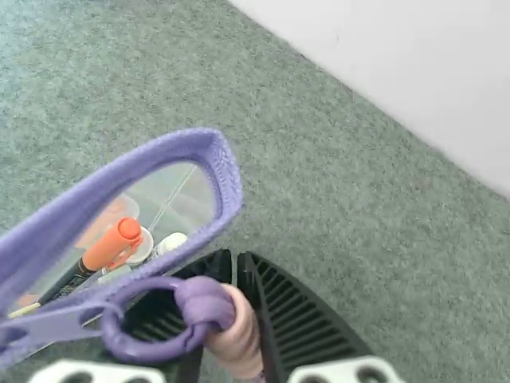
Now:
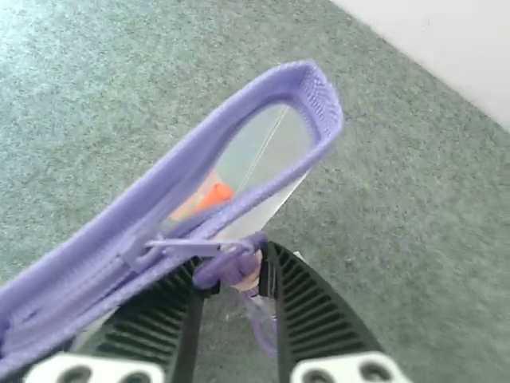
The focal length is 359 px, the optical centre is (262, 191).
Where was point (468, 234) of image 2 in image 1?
[388, 238]
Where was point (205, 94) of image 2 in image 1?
[121, 109]
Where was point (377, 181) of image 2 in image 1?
[299, 191]
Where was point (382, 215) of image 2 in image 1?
[305, 224]
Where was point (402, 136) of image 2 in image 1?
[322, 147]
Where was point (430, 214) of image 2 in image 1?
[352, 220]
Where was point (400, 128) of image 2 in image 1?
[320, 138]
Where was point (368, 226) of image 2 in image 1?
[292, 235]
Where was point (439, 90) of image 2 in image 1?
[356, 102]
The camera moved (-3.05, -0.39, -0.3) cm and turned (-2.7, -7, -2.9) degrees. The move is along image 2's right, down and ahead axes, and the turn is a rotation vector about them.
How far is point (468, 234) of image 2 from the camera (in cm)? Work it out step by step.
In image 1: (388, 238)
Lens distortion: small
Corrected for the turn = (388, 238) rotated by (2.7, 7, 2.9) degrees = (437, 231)
Shift in x = 437 - 468 = -31 px
Pixels from centre = 437 - 262 = 175 px
Depth = (focal length × move right - pixels from centre × move ahead) / shift = (359 × (-3.05) - 175 × (-0.3)) / (-31) = (-1094.95 - (-52.5)) / (-31) = -1042.45 / (-31) = 33.6 cm
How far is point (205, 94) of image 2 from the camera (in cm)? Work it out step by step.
In image 1: (121, 109)
Lens distortion: small
Corrected for the turn = (121, 109) rotated by (2.7, 7, 2.9) degrees = (173, 89)
Shift in x = 173 - 205 = -32 px
Pixels from centre = 173 - 262 = -89 px
Depth = (focal length × move right - pixels from centre × move ahead) / shift = (359 × (-3.05) - (-89) × (-0.3)) / (-32) = (-1094.95 - 26.7) / (-32) = -1121.65 / (-32) = 35.1 cm
